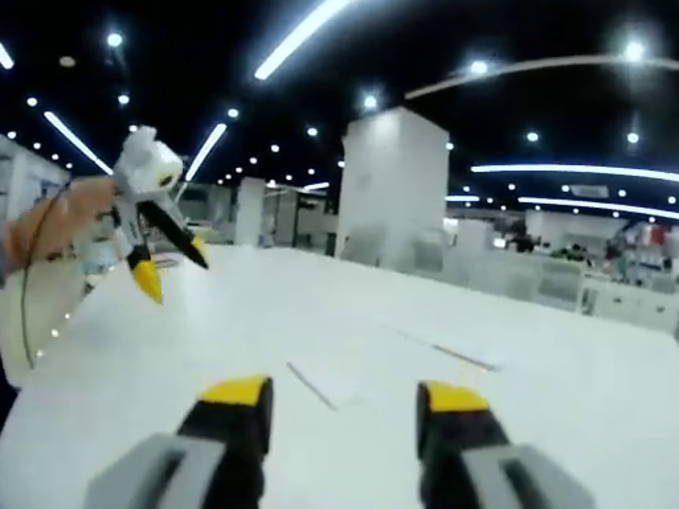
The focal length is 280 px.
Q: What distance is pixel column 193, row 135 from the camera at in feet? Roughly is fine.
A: Approx. 14 ft.
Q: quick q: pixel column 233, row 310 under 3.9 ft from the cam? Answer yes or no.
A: Yes.
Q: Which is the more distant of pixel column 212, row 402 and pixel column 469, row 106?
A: Pixel column 469, row 106.
